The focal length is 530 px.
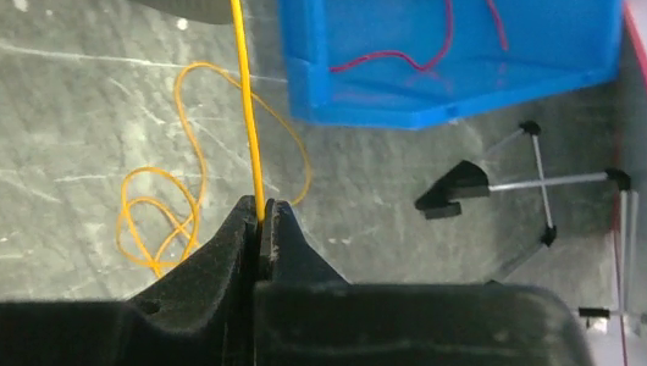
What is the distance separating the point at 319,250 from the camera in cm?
44.6

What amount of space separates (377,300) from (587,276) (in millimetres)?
741

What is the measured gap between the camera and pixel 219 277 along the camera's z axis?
8.5 cm

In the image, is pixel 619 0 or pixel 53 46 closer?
pixel 53 46

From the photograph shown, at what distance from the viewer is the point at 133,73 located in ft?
1.063

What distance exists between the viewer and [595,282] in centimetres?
70.7

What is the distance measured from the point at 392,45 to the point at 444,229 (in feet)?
0.636

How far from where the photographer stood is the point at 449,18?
44.7cm

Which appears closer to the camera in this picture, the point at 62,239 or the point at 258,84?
the point at 62,239

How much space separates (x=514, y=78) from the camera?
386 mm

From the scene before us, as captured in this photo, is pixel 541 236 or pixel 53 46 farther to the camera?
pixel 541 236

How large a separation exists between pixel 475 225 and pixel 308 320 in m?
0.537

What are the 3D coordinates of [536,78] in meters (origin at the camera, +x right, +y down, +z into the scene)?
(0.150, -0.074, 0.380)

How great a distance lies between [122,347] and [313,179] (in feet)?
1.276

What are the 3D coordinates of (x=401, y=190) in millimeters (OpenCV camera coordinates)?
(68, 6, 478)

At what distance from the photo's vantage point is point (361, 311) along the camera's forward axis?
0.110ft

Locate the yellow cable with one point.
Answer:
[238, 11]

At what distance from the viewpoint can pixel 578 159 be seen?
613 millimetres
